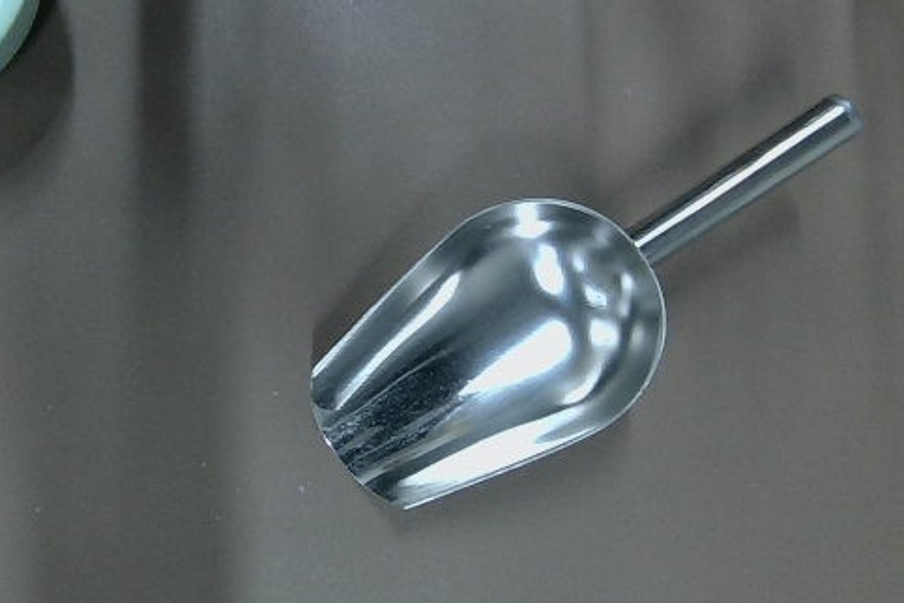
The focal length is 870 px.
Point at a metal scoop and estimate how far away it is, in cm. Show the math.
Pixel: (515, 339)
Edges: (558, 201), (641, 391)
Size in pixels = sqrt((641 - 558)**2 + (391 - 201)**2) = 207 px
Actual size ~ 8.1 cm
Depth = focal length * actual size / size in pixels = 870 * 8.1 / 207 = 34.0 cm
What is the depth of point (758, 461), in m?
0.372
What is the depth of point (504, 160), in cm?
37.7
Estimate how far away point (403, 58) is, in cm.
37.9
